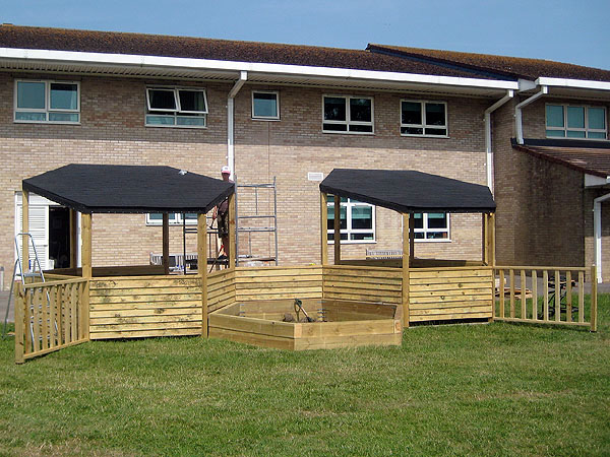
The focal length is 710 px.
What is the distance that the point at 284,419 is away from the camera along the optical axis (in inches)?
250

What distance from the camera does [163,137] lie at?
18.6 metres

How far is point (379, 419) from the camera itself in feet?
20.8

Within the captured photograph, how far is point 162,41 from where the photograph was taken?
866 inches

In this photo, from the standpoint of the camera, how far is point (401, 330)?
10.3 m

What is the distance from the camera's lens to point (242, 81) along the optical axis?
59.7 ft

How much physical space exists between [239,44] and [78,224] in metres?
9.00

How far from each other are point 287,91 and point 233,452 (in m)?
15.2

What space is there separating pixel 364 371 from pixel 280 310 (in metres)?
4.16

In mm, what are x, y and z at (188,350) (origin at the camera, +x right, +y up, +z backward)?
(-1593, -1676, -9727)

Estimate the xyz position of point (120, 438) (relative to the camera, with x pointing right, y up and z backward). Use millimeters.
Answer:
(-1521, -1730, -5859)

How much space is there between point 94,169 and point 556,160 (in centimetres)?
1255

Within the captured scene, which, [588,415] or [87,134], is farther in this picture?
[87,134]

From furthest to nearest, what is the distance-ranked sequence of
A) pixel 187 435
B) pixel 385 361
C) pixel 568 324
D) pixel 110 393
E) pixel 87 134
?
pixel 87 134 → pixel 568 324 → pixel 385 361 → pixel 110 393 → pixel 187 435

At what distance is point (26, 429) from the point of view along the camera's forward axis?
6.09 meters

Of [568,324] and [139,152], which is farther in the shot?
[139,152]

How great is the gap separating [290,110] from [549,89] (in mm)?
7582

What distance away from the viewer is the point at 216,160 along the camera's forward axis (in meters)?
18.9

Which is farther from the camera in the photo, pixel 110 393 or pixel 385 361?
pixel 385 361

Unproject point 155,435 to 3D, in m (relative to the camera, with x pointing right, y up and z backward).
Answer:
(-1.25, -1.72, -5.92)

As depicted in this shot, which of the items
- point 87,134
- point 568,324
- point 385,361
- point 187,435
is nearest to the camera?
point 187,435

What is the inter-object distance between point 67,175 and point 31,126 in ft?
21.3

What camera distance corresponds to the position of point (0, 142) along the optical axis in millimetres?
17391
